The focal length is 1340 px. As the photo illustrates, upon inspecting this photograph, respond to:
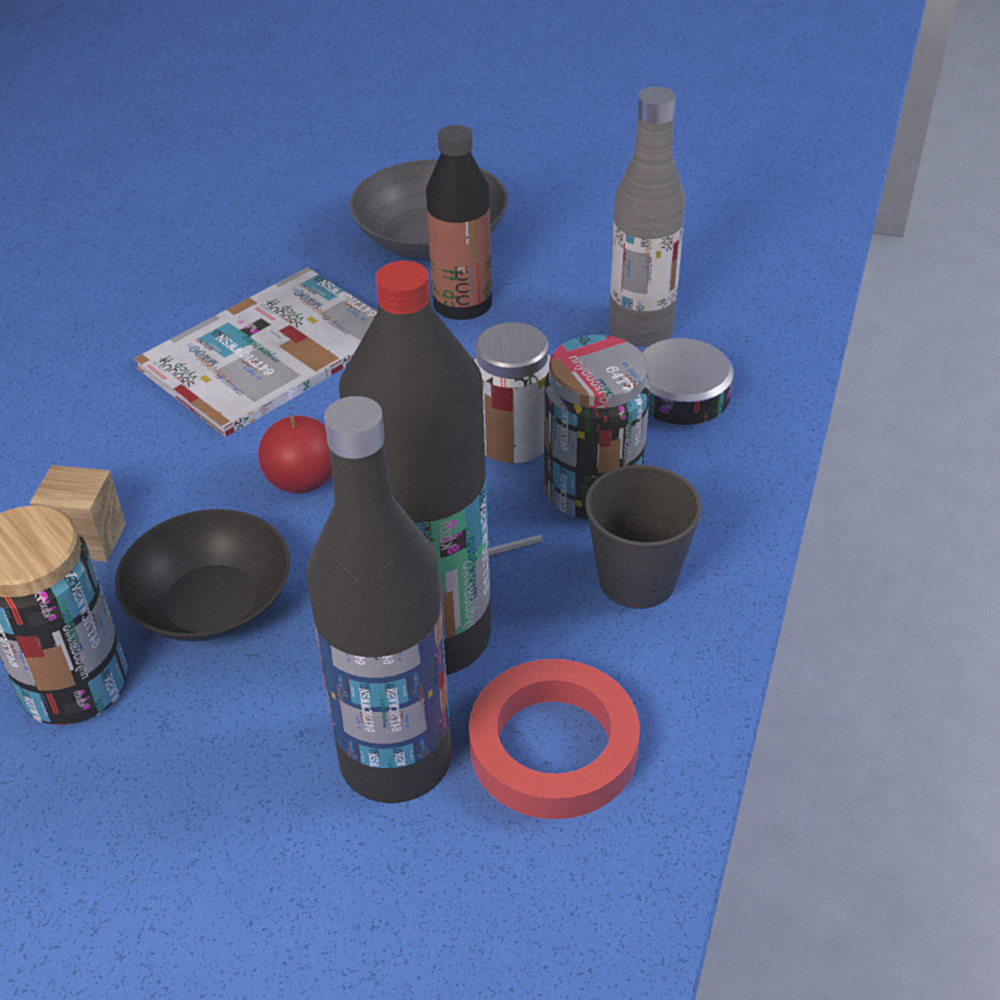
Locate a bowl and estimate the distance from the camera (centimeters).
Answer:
[203,574], 102.1 centimeters

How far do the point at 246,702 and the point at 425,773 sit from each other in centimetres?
15.2

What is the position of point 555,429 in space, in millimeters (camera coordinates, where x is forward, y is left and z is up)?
(1009, -42, 53)

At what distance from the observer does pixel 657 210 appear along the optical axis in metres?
1.12

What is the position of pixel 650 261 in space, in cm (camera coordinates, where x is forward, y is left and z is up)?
(115.5, -13.0, 20.5)

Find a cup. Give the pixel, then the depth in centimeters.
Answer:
(641, 518), 101.2 centimeters

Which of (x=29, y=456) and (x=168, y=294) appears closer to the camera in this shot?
(x=29, y=456)

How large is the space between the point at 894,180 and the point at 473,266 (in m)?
1.51

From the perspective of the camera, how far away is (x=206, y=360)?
47.26 inches

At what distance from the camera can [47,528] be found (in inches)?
33.75

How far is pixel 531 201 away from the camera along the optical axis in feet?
4.59

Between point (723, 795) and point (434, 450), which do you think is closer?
point (434, 450)

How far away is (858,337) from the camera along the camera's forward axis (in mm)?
2331

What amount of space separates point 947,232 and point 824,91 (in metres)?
1.11

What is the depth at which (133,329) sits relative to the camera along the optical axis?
125.3 centimetres

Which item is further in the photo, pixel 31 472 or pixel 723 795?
pixel 31 472

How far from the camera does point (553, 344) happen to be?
122.5 centimetres

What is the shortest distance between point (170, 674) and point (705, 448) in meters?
0.47

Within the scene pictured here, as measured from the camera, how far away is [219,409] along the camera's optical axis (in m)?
1.15
